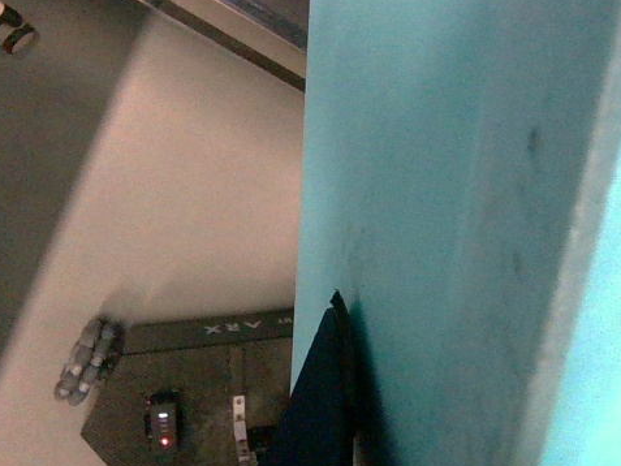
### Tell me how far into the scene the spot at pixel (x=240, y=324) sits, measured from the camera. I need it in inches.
Approximately 38.0 inches.

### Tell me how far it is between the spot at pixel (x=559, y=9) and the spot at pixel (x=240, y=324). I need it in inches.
37.3 inches or so.

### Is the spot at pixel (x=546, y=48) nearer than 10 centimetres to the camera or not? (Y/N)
Y

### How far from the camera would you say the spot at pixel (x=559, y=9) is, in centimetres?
That's 5.1 centimetres.

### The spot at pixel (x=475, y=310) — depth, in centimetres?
Close to 6.2 centimetres.

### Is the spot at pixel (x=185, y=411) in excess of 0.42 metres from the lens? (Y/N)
Y

